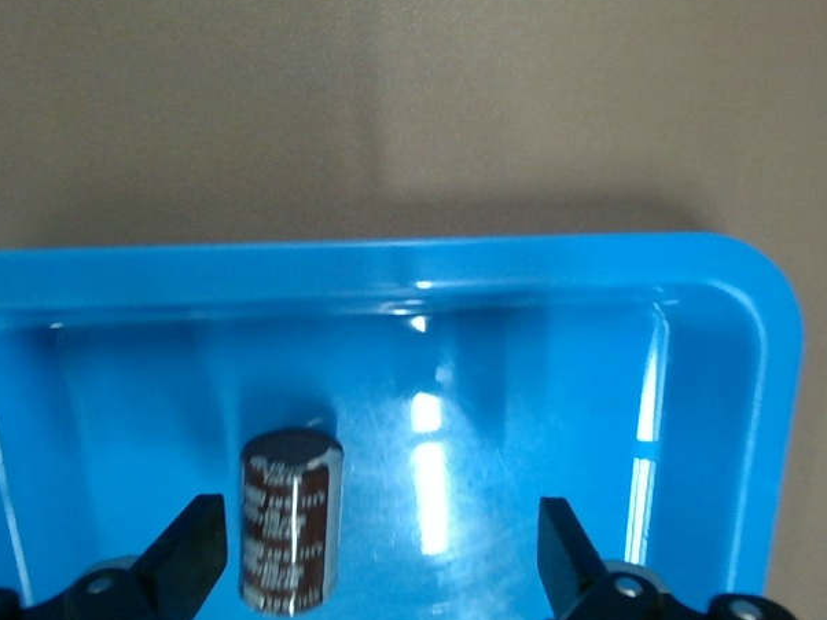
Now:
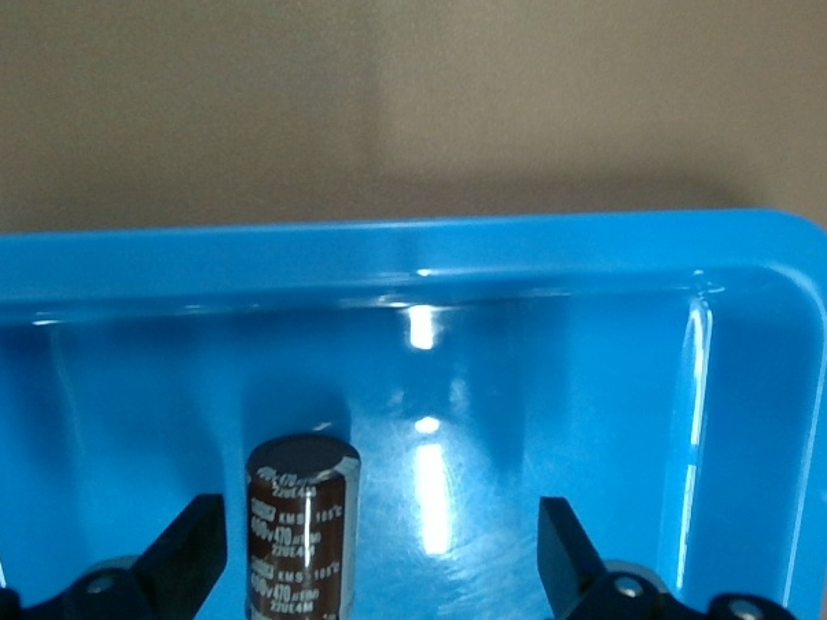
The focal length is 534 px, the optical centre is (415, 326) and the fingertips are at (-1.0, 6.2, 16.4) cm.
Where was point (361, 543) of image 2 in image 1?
[345, 528]
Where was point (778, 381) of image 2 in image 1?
[724, 386]
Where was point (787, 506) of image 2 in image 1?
[732, 498]
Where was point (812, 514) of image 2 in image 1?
[755, 503]
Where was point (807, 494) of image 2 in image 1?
[749, 487]
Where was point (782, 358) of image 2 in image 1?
[728, 365]
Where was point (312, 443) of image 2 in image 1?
[301, 437]
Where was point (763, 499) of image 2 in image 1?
[713, 491]
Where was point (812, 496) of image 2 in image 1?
[755, 488]
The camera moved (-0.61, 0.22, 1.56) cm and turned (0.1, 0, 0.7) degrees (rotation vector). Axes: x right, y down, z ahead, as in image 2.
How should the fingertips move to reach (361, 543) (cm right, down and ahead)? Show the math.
Same point in image 1: (345, 528)
Lens distortion: small
Without the rotation = (345, 528) rotated by (-0.1, 0, -0.7) degrees = (347, 530)
Parallax in x = 347 - 361 = -14 px
Pixels from centre = 347 - 415 = -68 px
Depth = (focal length × move right - pixels from centre × move ahead) / parallax = (534 × (-0.61) - (-68) × 1.56) / (-14) = (-325.74 - (-106.08)) / (-14) = -219.66 / (-14) = 15.7 cm
Right of the camera = (x - centre x) × depth / focal length = (361 - 415) × 15.7 / 534 = -1.6 cm
Down from the camera = (y - centre y) × depth / focal length = (543 - 326) × 15.7 / 534 = 6.4 cm
Offset = (right, down, depth) - fingertips = (-1.6, 6.4, 15.7) - (-1.0, 6.2, 16.4) = (-0.6, 0.2, -0.7) cm
Would the fingertips close on that exact spot? yes
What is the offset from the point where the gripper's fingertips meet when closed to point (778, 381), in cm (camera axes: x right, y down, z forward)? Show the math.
Same point in image 1: (724, 386)
Lens distortion: small
Without the rotation = (724, 386) rotated by (-0.1, 0, -0.7) degrees = (725, 383)
Parallax in x = 725 - 778 = -53 px
Pixels from centre = 725 - 415 = 310 px
Depth = (focal length × move right - pixels from centre × move ahead) / parallax = (534 × (-0.61) - 310 × 1.56) / (-53) = (-325.74 - 483.6) / (-53) = -809.34 / (-53) = 15.3 cm
Right of the camera = (x - centre x) × depth / focal length = (778 - 415) × 15.3 / 534 = 10.4 cm
Down from the camera = (y - centre y) × depth / focal length = (381 - 326) × 15.3 / 534 = 1.6 cm
Offset = (right, down, depth) - fingertips = (10.4, 1.6, 15.3) - (-1.0, 6.2, 16.4) = (11.4, -4.6, -1.1) cm
Would the fingertips close on that exact spot? no
